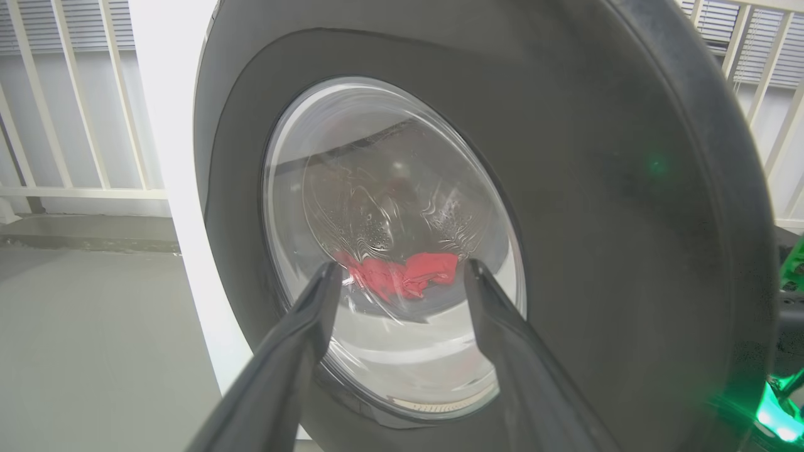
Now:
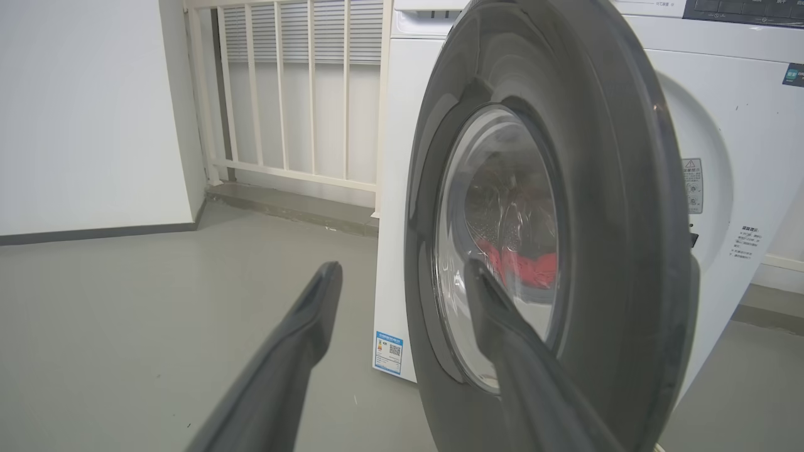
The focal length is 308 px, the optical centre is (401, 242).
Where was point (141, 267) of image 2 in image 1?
out of view
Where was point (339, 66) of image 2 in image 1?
hidden
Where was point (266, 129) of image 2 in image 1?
[66, 139]
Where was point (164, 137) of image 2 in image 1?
out of view
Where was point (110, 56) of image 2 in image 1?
out of view
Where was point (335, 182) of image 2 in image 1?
hidden
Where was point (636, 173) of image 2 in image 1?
moved
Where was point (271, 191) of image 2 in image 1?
[93, 219]
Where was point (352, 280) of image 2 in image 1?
hidden
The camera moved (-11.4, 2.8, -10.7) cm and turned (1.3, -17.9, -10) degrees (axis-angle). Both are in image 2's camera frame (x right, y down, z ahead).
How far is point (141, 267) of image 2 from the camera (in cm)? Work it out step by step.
In image 1: out of view, so can't triangulate
Depth by eye: about 114.9 cm
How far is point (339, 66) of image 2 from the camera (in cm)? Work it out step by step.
In image 1: hidden, so can't triangulate
Depth by eye: about 139.0 cm
